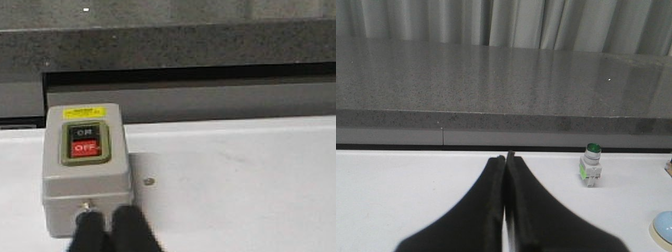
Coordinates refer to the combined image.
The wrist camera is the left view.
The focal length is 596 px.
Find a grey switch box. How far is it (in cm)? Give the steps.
Pixel: (85, 184)
Opposite edges: (42, 173), (130, 166)
Span in pixels = √((130 - 42)² + (173 - 166)²) = 88 px
Real span ≈ 5.7 cm
Depth = focal length × real span / span in pixels = 596 × 5.7 / 88 = 38.6 cm
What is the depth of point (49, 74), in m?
0.532
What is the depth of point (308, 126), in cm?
52.6
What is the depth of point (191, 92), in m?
0.536
